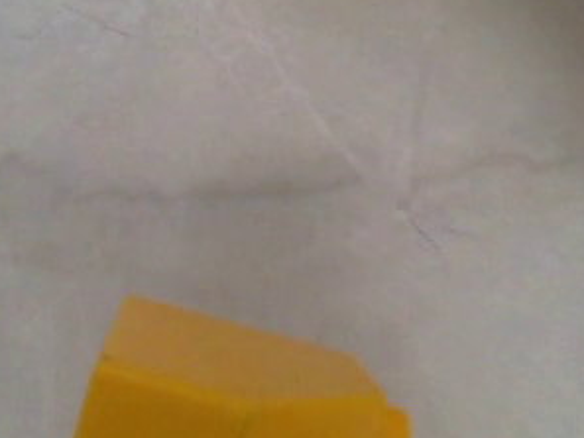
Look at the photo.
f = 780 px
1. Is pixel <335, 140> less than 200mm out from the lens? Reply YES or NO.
YES
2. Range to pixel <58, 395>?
135mm
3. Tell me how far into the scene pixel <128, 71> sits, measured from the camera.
135mm
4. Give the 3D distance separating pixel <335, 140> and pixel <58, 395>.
67mm
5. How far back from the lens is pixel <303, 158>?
136mm
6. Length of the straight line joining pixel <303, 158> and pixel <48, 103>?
46mm
